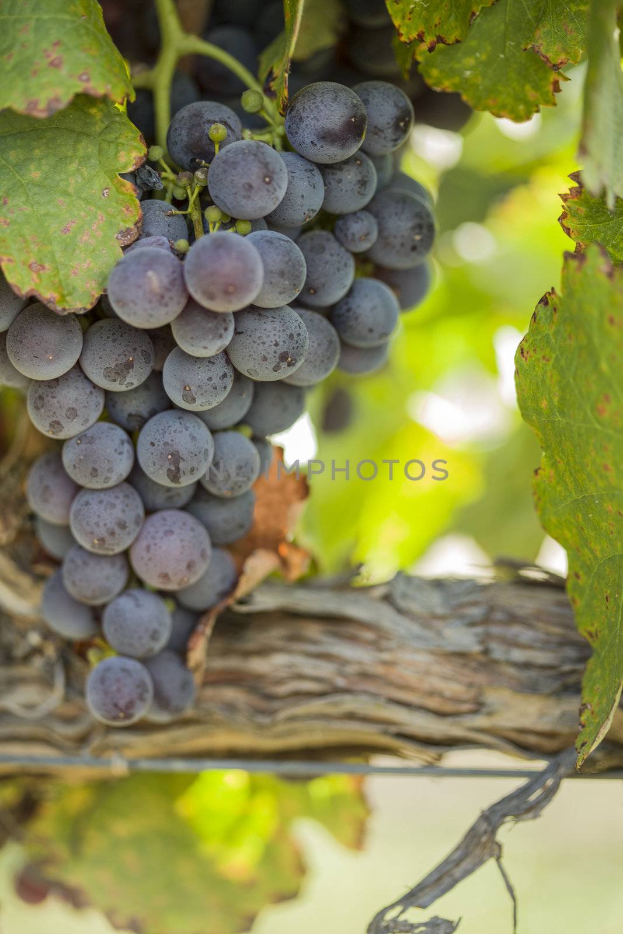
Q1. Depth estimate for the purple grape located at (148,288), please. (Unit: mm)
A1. Approximately 213 mm

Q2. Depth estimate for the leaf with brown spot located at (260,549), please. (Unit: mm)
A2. Approximately 275 mm

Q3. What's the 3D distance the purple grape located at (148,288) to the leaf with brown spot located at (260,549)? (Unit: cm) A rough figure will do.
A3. Approximately 8 cm

